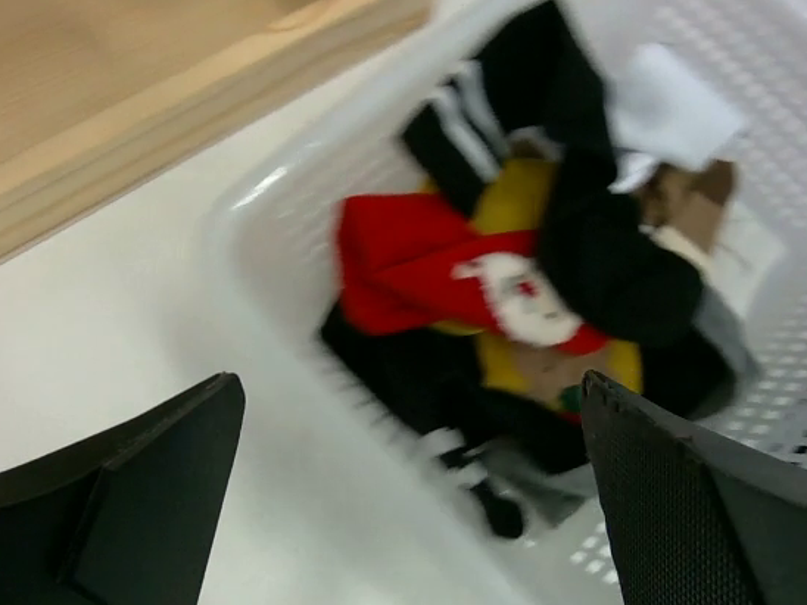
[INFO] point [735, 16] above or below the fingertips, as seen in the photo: Above.
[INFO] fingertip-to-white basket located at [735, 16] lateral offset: 19 centimeters to the right.
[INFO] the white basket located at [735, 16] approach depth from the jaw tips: 27 centimeters.
